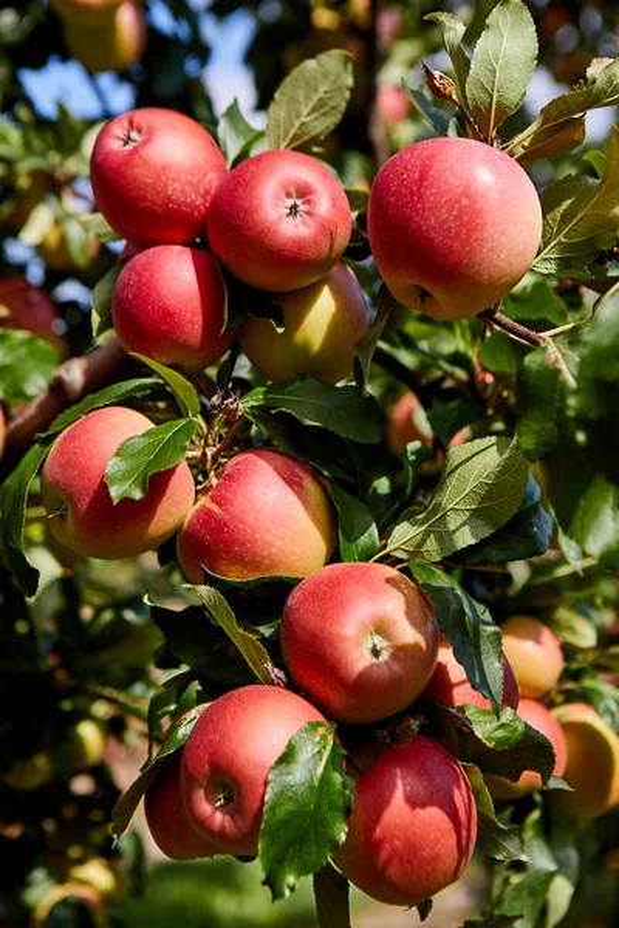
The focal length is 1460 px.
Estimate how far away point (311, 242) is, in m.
0.709
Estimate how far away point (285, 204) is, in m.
0.711
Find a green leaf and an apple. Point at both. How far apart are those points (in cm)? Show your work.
Green leaf: at (304, 808), depth ≈ 58.0 cm
Apple: at (452, 226), depth ≈ 63.8 cm
Difference across the image ≈ 24.9 cm
Depth difference = 63.8 − 58.0 = 5.8 cm
Distance = √(difference across the image² + depth difference²) = √(24.9² + 5.8²) = 25.6 cm
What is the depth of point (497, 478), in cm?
64.8
